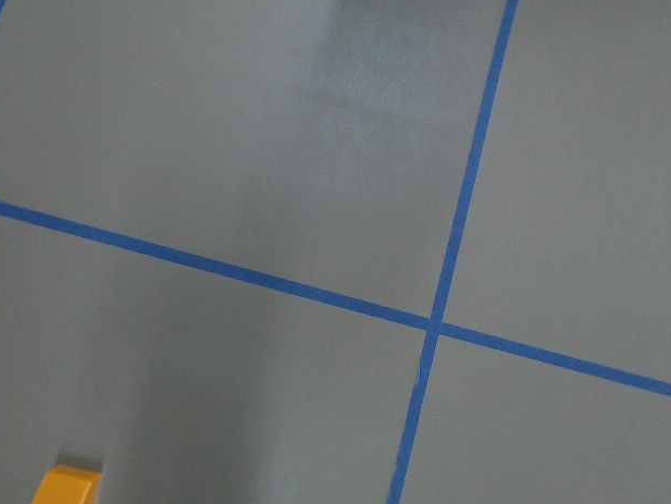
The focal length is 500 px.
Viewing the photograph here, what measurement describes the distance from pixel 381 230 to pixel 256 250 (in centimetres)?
9.9

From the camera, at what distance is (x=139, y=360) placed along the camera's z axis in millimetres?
370

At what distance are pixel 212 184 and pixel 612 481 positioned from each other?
0.387m

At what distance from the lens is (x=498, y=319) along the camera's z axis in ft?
1.301

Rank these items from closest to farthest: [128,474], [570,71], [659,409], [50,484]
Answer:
[50,484] → [128,474] → [659,409] → [570,71]

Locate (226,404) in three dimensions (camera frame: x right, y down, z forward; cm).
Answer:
(-8.0, 11.2, 37.1)

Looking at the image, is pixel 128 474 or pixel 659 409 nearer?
pixel 128 474

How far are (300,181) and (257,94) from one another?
7.9 centimetres

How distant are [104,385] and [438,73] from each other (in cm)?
35.7

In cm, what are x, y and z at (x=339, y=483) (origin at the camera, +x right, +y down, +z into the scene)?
(0.3, 17.1, 37.0)

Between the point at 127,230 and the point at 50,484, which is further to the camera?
the point at 127,230

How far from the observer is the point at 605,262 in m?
0.410

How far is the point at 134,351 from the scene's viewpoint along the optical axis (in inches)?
14.58

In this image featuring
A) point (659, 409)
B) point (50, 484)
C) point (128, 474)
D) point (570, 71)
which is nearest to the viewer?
point (50, 484)

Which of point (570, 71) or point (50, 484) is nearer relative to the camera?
point (50, 484)

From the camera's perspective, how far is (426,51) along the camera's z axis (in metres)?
0.421

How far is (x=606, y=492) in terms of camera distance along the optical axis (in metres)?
0.386

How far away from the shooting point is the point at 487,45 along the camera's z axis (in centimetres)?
42.7

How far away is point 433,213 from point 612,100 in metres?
0.190

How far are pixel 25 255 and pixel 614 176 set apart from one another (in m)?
0.471

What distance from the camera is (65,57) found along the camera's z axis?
394 mm

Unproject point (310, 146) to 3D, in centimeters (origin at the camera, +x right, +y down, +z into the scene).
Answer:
(-2.0, -8.4, 40.2)

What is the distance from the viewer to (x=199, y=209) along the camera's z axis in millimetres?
388
